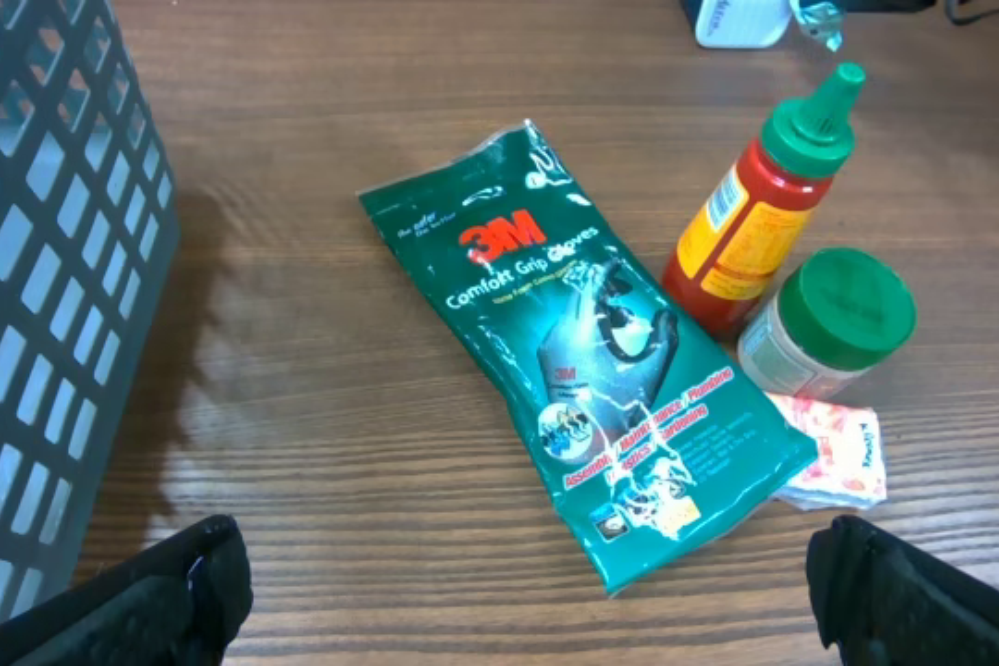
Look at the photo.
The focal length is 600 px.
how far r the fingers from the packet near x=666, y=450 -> 0.236 m
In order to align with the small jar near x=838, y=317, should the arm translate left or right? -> right
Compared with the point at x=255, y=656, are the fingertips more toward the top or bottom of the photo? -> top
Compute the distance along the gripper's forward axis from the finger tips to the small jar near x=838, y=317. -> 0.211 m
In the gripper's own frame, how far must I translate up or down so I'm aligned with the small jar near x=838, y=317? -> 0.056 m down
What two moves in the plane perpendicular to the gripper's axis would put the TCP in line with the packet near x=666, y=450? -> 0.068 m right, 0.123 m down
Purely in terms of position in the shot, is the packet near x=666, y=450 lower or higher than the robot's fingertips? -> higher
